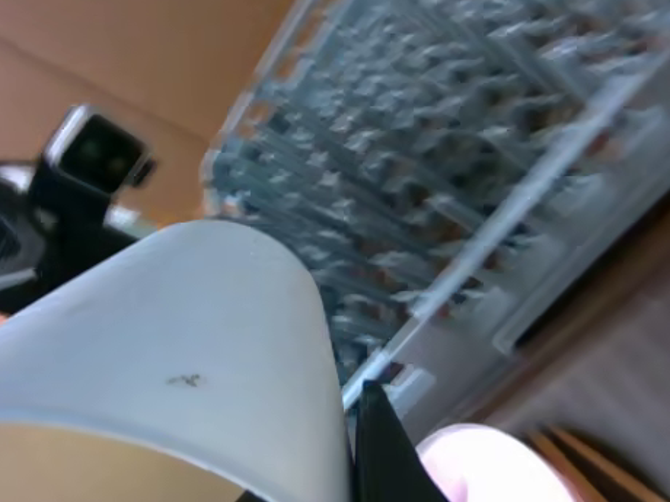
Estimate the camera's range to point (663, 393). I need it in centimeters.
around 24.4 cm

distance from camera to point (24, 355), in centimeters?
around 6.3 cm

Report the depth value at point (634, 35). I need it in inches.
around 12.1 in

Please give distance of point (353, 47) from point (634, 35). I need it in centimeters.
around 37.4 cm

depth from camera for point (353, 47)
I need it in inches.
around 24.2 in

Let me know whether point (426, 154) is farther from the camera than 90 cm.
no

